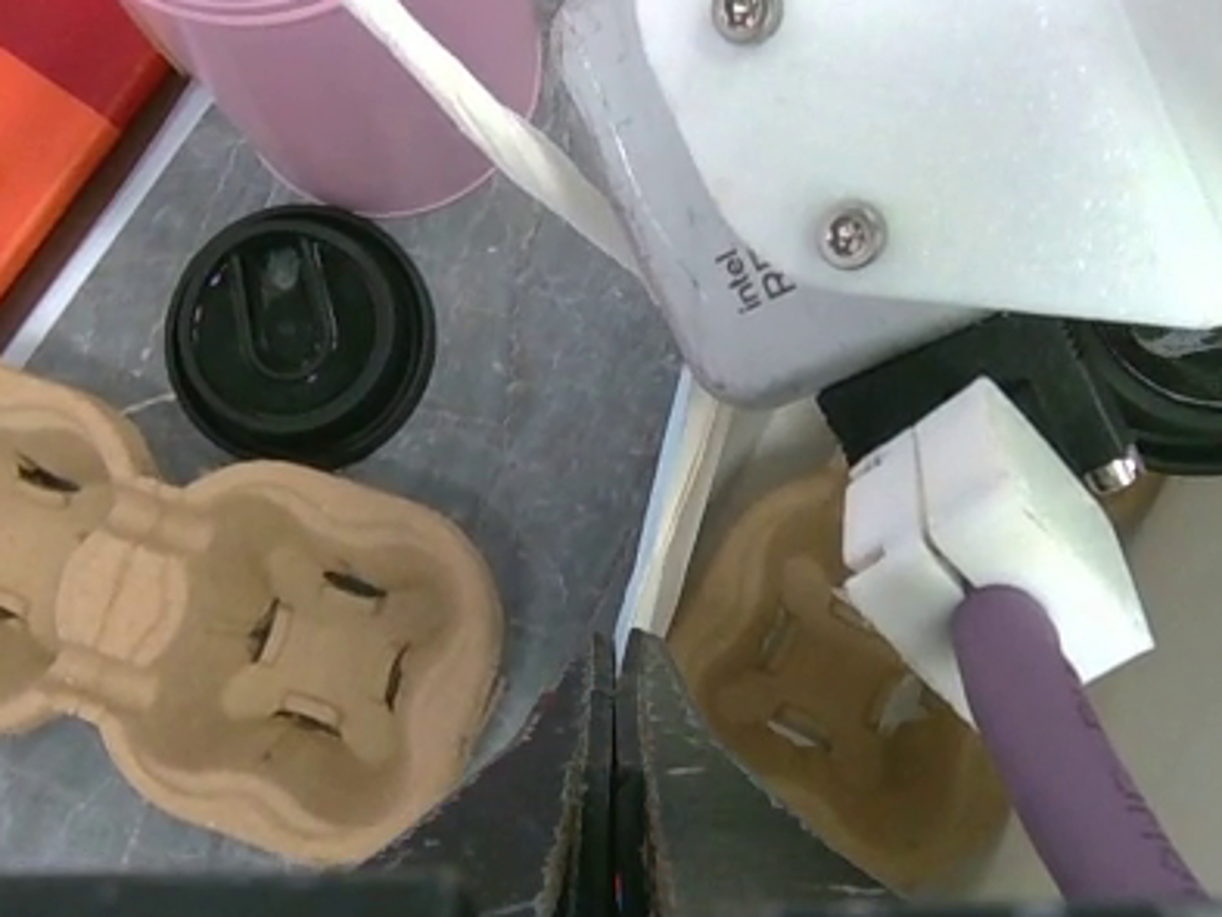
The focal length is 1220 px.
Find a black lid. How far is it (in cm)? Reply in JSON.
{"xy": [296, 334], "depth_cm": 39.3}
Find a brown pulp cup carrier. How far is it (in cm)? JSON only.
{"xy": [272, 635], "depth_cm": 38.1}
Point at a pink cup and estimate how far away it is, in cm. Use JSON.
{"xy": [296, 76], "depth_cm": 30.9}
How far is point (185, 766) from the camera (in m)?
0.344
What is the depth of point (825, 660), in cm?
35.9
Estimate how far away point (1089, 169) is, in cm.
10.0
